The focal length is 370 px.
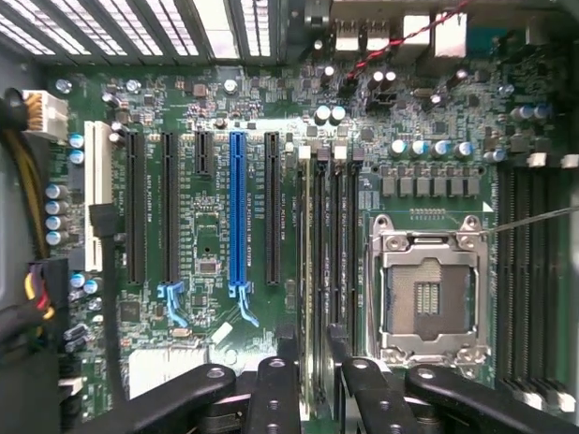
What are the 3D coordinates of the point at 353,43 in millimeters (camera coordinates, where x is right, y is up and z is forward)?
(36, 99, 210)

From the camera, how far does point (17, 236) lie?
20.5 cm

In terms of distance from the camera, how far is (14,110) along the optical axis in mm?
172

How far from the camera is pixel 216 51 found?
0.208 m

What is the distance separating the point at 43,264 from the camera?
19.9 cm

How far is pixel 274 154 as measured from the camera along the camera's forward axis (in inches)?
8.61

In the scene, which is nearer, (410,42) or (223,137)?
(410,42)

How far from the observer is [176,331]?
0.220m

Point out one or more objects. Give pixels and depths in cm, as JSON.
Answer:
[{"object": "processor socket", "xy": [429, 293], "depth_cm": 22.6}]

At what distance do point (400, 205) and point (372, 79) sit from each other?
77 mm

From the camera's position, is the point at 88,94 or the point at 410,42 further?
the point at 88,94

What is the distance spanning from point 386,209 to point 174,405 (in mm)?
174

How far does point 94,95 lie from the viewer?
0.222m

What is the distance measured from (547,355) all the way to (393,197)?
0.454 ft

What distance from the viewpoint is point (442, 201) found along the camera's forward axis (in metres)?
0.228

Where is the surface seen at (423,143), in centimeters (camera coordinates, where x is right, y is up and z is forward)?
(8.0, 4.4, 22.1)

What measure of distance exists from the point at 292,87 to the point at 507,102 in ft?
0.441
